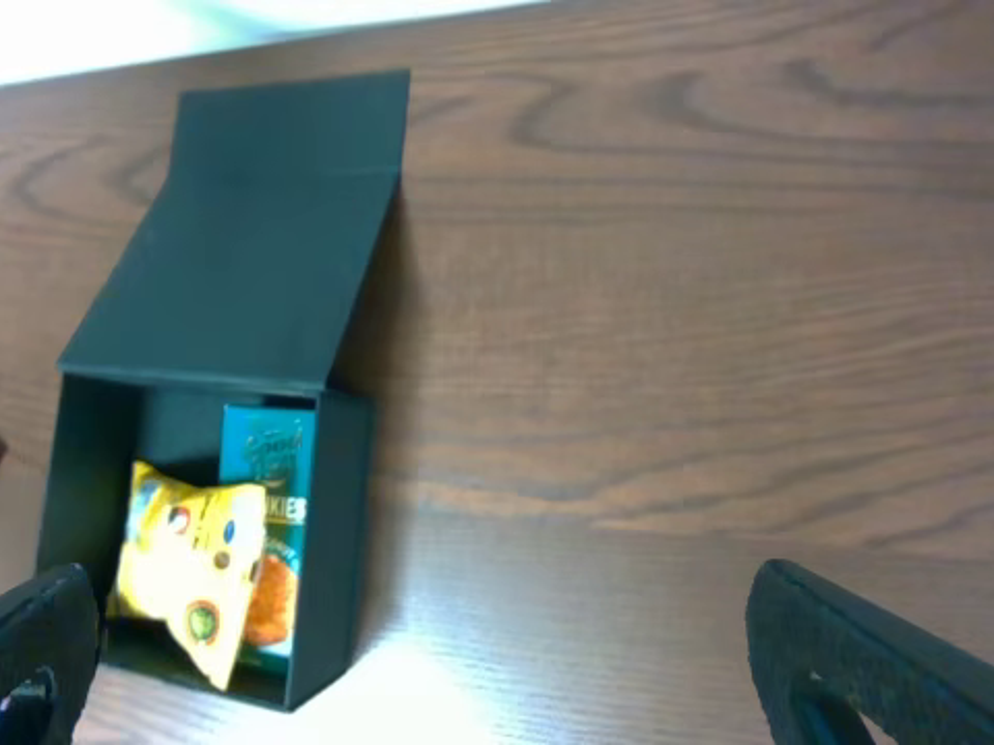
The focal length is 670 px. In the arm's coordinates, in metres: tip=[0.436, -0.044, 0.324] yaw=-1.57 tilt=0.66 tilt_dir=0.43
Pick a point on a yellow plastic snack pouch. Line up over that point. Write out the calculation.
Yellow plastic snack pouch: at (195, 534)
Spot straight below the gripper: (583, 514)
Offset right in the picture ≈ -0.227 m
Offset up in the picture ≈ -0.014 m
Picture right, in the arm's axes = (cos(yaw), sin(yaw)) = (cos(-1.57), sin(-1.57)) = (0.001, -1.000)
Picture up, in the arm's axes = (-sin(yaw), cos(yaw)) = (1.000, 0.001)
Move = offset right × picture right + offset up × picture up = -0.227 × (0.001, -1.000) + (-0.014) × (1.000, 0.001) = (-0.014, 0.227) m
New position = tip + move = (0.436, -0.044) + (-0.014, 0.227) = (0.422, 0.183) m
Distance to move = √((-0.014)² + 0.227²) = 0.227 m
Lined up before the move (within 0.02 m)? 0.227 ≥ 0.02, so no
